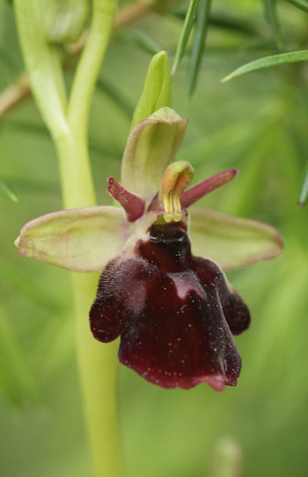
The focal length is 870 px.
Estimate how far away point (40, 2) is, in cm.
7.6
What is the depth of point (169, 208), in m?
0.08
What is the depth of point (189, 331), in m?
0.07
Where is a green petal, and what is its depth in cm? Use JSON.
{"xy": [76, 237], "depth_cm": 7.3}
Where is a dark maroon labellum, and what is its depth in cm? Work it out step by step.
Pixel: (171, 313)
Opposite edges: (125, 255), (231, 385)
Apparent size = √((231 - 125)² + (385 - 255)²) = 168 px
Real size ≈ 1.4 cm
Distance = focal length · real size / apparent size = 870 · 1.4 / 168 = 7.2 cm
